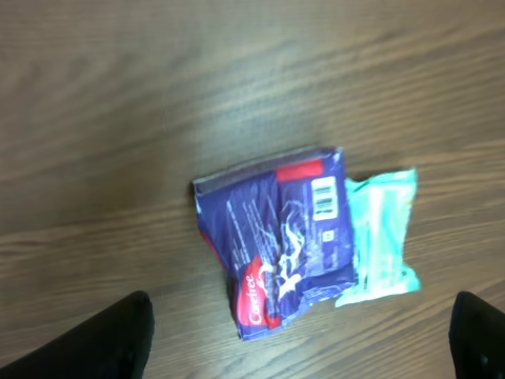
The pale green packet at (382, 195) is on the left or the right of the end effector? Right.
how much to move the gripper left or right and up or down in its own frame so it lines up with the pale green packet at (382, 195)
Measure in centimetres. Right: 7.7 cm, down: 6.5 cm.
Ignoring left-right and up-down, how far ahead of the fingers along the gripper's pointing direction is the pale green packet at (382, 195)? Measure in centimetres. 20.0 cm.
